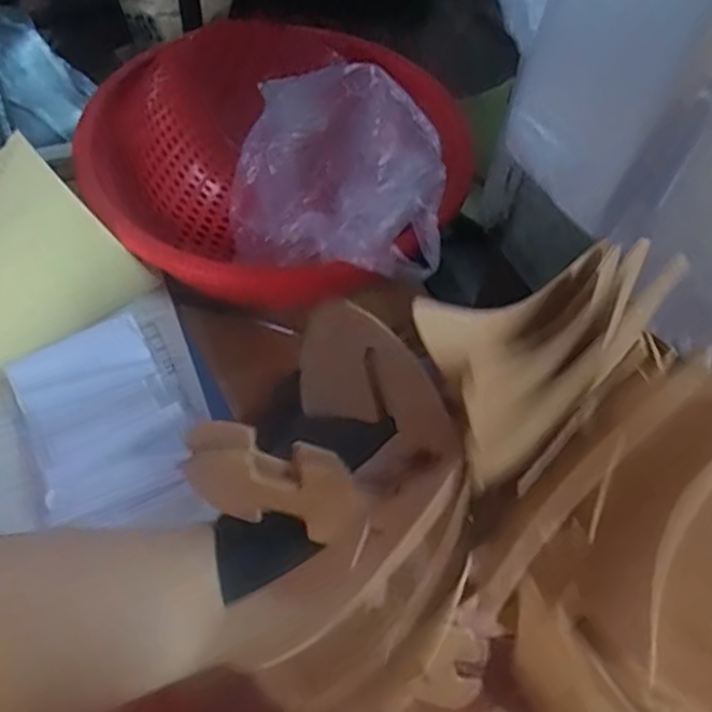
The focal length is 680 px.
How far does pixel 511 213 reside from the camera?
0.550 meters

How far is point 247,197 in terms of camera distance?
591 millimetres

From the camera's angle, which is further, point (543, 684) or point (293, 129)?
point (293, 129)

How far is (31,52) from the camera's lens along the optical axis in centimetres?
137.4

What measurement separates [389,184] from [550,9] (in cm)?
24.0

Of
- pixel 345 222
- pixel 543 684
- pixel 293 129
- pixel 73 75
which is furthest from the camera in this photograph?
pixel 73 75

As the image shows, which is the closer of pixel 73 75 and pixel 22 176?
pixel 22 176

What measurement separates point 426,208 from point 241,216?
0.165 m

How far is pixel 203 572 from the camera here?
0.291 meters

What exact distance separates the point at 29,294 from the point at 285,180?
0.269 metres

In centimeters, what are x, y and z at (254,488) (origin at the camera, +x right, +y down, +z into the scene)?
(-4.2, 5.5, 28.4)

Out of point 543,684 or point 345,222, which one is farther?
point 345,222

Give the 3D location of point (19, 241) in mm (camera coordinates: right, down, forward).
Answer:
(-301, -102, 611)

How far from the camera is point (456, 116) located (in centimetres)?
71.8

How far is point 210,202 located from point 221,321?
0.141 metres

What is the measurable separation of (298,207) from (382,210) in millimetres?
77

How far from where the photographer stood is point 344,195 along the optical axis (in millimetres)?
611

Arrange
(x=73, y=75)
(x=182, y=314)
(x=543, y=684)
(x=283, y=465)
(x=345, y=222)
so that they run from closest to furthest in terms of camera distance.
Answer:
1. (x=543, y=684)
2. (x=283, y=465)
3. (x=345, y=222)
4. (x=182, y=314)
5. (x=73, y=75)

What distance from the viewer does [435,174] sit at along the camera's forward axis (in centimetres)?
60.0

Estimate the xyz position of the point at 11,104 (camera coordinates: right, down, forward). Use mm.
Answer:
(-629, -458, 1246)

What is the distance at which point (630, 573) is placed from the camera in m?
0.199

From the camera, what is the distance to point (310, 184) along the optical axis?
0.592m

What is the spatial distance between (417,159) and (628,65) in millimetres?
271
